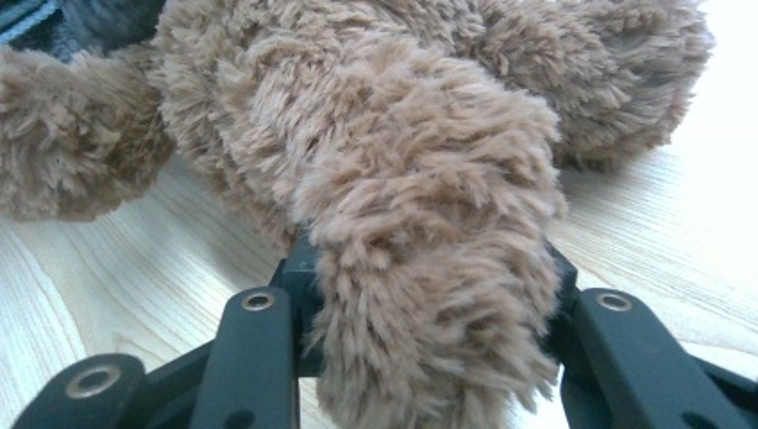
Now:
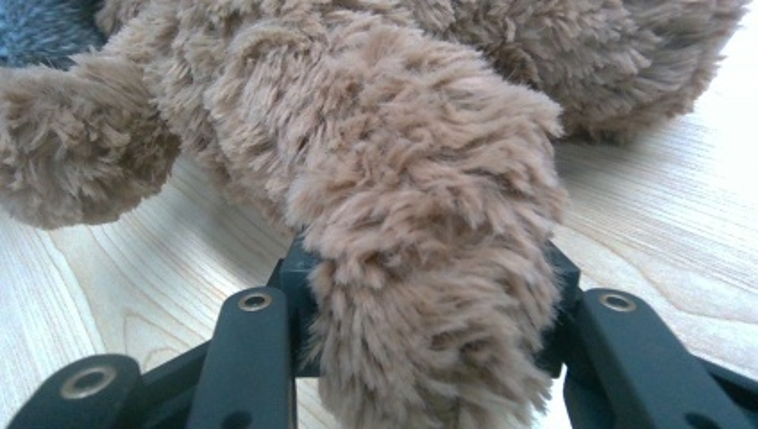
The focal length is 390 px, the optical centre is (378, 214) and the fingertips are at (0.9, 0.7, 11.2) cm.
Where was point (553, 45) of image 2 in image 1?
[542, 80]
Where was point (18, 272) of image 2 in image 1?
[3, 296]
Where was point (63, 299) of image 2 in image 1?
[50, 324]
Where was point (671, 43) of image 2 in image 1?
[647, 81]
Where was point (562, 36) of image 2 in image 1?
[550, 73]
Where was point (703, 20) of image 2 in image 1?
[675, 62]
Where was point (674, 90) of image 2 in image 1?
[653, 123]
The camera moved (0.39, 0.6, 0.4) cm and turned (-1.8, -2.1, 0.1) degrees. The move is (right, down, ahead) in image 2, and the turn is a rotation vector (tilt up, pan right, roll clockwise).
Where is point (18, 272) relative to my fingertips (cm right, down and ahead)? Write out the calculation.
Same point in image 1: (3, 296)
Lens distortion: small
Without the rotation = (3, 296) rotated by (1.8, 2.1, -0.1) degrees = (32, 281)
Disparity in x = 32 - 18 = 14 px
Pixels from centre = 32 - 378 = -346 px
Depth = (focal length * move right - pixels from centre * move ahead) / disparity = (390 * 0.39 - (-346) * 0.4) / 14 = (152.1 - (-138.4)) / 14 = 290.5 / 14 = 20.8 cm
Right of the camera ~ -19.4 cm
Down from the camera ~ 3.1 cm
Offset = (right, down, depth) - fingertips = (-19.4, 3.1, 20.8) - (0.9, 0.7, 11.2) = (-20.3, 2.4, 9.6) cm
If I closed now, would that point be between the fingertips? no
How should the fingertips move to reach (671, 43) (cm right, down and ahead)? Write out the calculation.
Same point in image 1: (647, 81)
Lens distortion: small
Without the rotation = (647, 81) rotated by (1.8, 2.1, -0.1) degrees = (672, 63)
Disparity in y = 63 - 43 = 20 px
Pixels from centre = 63 - 214 = -151 px
Depth = (focal length * move down - pixels from centre * move ahead) / disparity = (390 * 0.6 - (-151) * 0.4) / 20 = (234 - (-60.4)) / 20 = 294.4 / 20 = 14.7 cm
Right of the camera ~ 11.2 cm
Down from the camera ~ -6.5 cm
Offset = (right, down, depth) - fingertips = (11.2, -6.5, 14.7) - (0.9, 0.7, 11.2) = (10.3, -7.2, 3.5) cm
If I closed now, would that point be between the fingertips? no
